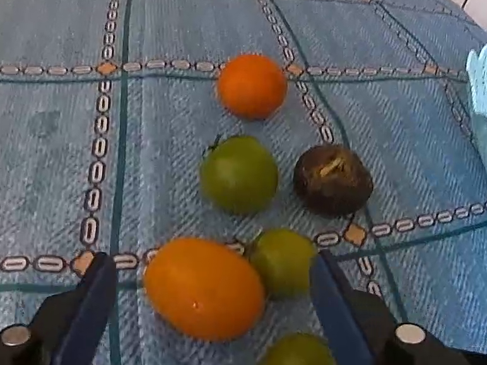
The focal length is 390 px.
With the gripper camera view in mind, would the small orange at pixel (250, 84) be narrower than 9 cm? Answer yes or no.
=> yes
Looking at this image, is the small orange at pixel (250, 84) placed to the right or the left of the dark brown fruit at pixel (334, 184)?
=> left
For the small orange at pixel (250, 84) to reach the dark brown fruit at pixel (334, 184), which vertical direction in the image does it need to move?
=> down
